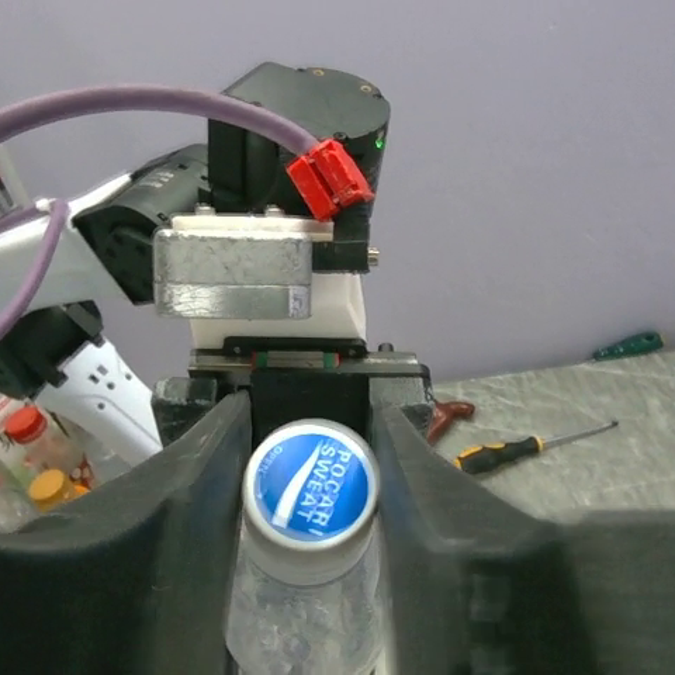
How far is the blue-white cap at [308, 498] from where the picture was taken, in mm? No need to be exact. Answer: Estimated at 126 millimeters.
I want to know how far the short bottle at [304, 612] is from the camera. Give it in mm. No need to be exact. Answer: About 131 millimeters.
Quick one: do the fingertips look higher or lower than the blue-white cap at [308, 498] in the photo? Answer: The fingertips are higher in the photo.
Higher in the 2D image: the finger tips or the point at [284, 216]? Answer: The point at [284, 216] is higher in the 2D image.
